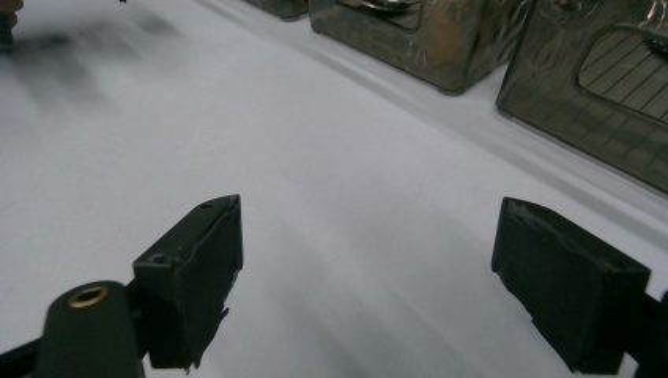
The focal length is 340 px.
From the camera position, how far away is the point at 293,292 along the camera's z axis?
0.453 ft

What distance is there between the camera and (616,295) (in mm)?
63

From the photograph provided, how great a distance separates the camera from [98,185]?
0.612 feet

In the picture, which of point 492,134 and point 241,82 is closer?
point 492,134

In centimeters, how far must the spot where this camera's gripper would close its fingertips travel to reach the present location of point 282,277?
5.2

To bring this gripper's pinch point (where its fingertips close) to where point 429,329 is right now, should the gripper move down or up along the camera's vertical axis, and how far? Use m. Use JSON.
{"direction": "down", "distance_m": 0.045}

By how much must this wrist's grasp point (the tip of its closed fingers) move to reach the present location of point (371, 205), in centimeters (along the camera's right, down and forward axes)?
(0.9, 0.1, 5.2)

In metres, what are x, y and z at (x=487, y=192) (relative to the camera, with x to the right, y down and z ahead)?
(0.074, 0.002, 0.165)

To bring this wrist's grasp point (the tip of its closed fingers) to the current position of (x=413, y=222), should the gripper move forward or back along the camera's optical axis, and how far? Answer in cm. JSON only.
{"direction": "forward", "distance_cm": 4.4}

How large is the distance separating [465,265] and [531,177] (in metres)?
0.065

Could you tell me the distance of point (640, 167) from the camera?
15.9 cm

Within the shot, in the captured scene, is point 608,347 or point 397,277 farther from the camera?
point 397,277

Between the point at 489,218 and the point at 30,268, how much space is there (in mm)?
209

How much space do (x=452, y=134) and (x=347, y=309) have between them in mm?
116

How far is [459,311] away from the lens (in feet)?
0.423

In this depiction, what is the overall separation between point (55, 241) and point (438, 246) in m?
0.179

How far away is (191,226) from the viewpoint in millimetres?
76

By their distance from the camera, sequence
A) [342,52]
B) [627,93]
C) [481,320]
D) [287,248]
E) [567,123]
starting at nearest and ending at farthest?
[481,320], [287,248], [567,123], [627,93], [342,52]

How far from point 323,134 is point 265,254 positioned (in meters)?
0.082

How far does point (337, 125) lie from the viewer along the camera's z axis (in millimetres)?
206

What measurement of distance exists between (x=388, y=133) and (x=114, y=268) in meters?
0.153

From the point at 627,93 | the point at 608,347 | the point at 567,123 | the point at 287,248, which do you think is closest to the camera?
the point at 608,347

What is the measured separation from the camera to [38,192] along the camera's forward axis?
0.185m

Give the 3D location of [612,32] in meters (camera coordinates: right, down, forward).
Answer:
(0.115, -0.065, 0.141)

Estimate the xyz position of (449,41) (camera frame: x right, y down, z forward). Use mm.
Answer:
(67, -85, 197)

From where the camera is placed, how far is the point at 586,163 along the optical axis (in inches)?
6.82

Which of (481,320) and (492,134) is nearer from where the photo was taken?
(481,320)
